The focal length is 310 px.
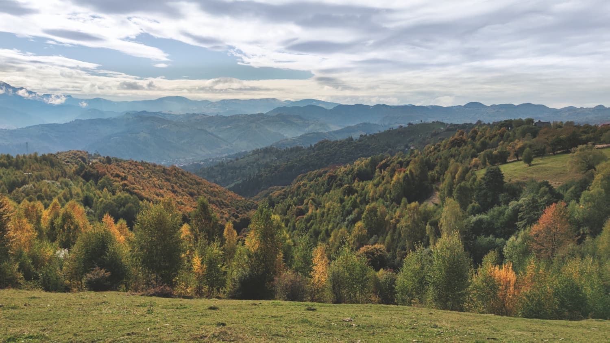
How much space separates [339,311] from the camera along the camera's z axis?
107ft

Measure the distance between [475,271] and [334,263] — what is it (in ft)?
101

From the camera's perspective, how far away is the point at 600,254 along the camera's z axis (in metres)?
48.3

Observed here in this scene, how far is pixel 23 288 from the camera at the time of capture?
39125mm

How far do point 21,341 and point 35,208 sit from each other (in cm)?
7457

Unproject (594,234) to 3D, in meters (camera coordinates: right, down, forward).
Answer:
(52.27, 11.41, 56.66)

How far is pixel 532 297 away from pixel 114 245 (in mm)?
58585

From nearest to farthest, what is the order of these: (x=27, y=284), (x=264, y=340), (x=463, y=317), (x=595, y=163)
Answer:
(x=264, y=340), (x=463, y=317), (x=27, y=284), (x=595, y=163)

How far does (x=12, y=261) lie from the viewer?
40.6 m

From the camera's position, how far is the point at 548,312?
129ft

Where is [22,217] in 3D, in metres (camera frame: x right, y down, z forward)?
(-56.99, 9.22, 63.28)

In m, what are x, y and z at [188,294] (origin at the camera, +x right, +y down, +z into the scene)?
(-16.29, 17.19, 43.75)

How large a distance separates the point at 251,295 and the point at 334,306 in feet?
46.6

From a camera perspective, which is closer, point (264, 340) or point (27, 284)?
point (264, 340)

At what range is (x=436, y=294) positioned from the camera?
4556 centimetres

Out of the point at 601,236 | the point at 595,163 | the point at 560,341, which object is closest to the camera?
the point at 560,341

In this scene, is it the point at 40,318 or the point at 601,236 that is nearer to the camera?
the point at 40,318

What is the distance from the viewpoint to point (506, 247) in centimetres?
5969

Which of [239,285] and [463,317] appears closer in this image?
[463,317]

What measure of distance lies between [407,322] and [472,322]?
24.6ft

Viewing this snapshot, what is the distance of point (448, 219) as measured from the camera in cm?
7250

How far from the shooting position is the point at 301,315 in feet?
93.6

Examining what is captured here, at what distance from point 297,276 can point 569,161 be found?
3105 inches
